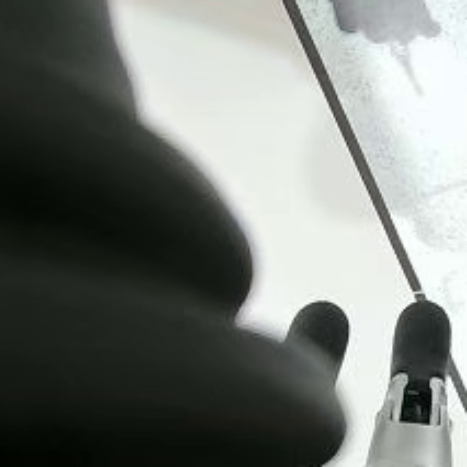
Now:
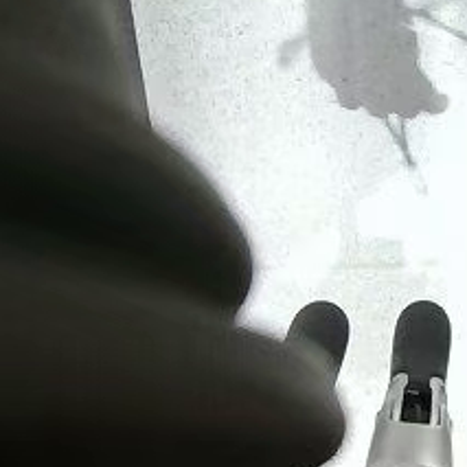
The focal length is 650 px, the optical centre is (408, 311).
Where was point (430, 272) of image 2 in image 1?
out of view
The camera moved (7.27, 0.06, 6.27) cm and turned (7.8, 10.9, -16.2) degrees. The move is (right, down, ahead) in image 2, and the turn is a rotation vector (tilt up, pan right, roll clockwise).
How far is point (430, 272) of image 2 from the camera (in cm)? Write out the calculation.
Match in image 1: out of view, so can't triangulate
Depth ≈ 53.3 cm
